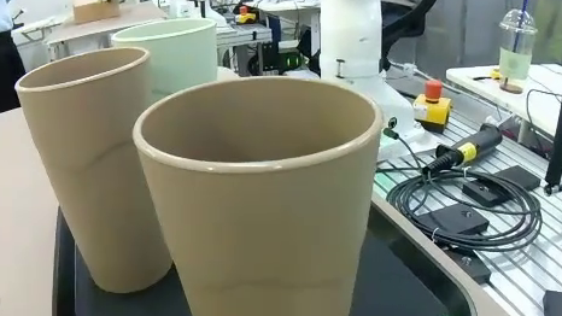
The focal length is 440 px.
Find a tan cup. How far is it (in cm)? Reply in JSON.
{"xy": [259, 164], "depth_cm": 11.5}
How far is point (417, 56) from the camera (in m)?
3.779
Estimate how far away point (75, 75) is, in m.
0.268
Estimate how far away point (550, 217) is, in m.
0.597
